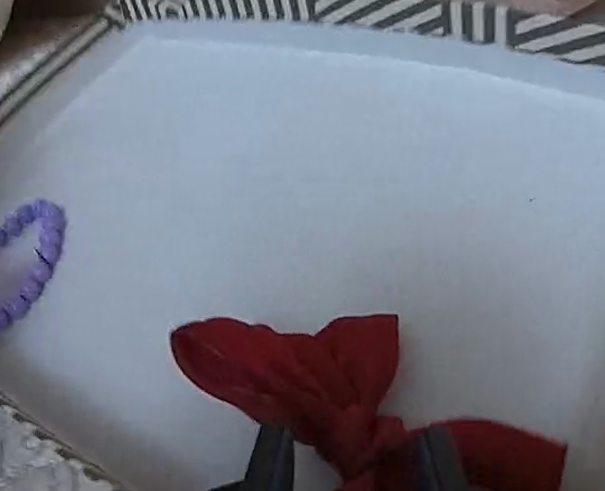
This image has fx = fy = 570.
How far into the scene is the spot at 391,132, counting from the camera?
About 23.3 cm

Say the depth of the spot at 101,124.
About 29.6 cm

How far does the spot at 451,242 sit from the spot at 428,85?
About 9.4 cm

